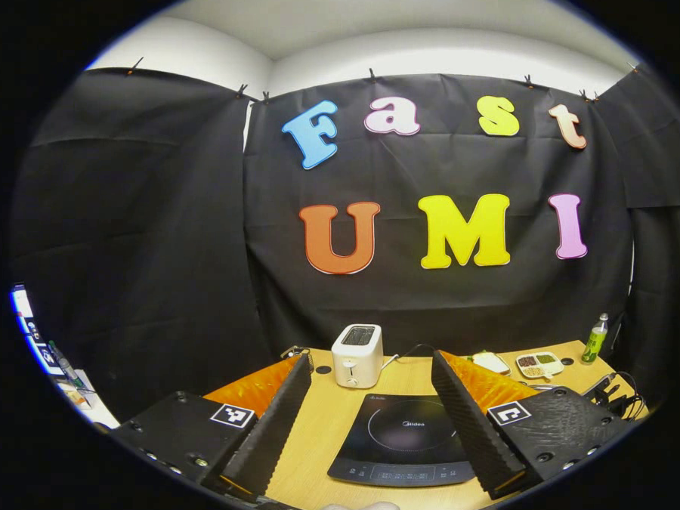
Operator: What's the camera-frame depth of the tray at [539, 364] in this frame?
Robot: Roughly 50.1 cm.
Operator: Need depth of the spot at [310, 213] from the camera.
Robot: Roughly 96.8 cm.
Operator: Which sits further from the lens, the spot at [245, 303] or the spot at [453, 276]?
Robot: The spot at [245, 303].
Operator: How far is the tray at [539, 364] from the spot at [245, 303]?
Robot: Roughly 114.8 cm.
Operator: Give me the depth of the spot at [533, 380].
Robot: Roughly 44.3 cm.
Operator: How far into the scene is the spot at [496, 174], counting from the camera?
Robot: Roughly 75.0 cm.
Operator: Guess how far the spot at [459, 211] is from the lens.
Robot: Roughly 81.4 cm.
